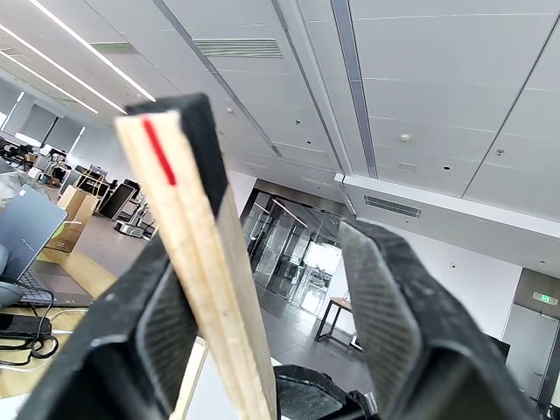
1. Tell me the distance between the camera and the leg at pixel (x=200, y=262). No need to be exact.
6cm
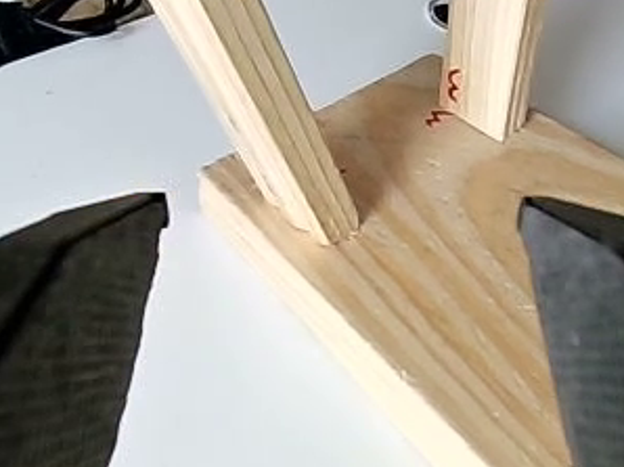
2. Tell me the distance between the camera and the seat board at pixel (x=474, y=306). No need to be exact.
20cm
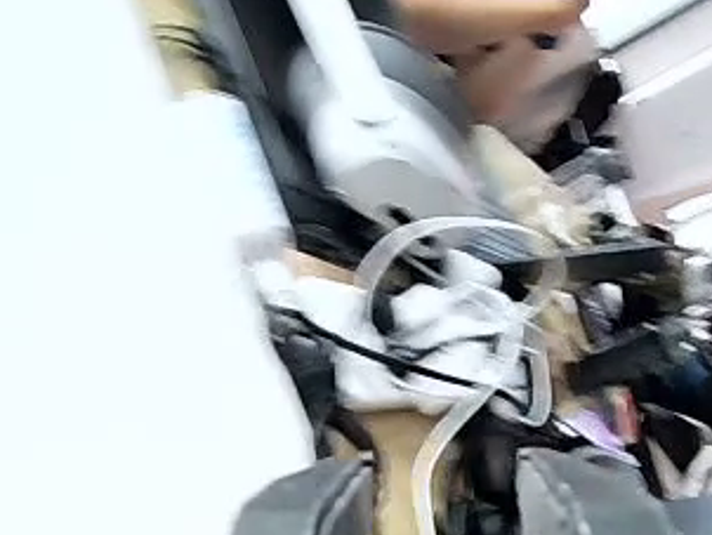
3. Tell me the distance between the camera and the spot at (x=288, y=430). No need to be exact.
41cm
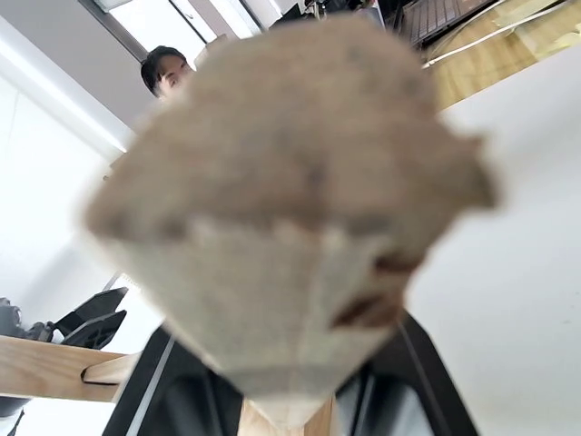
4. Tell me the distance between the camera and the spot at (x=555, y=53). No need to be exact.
30cm
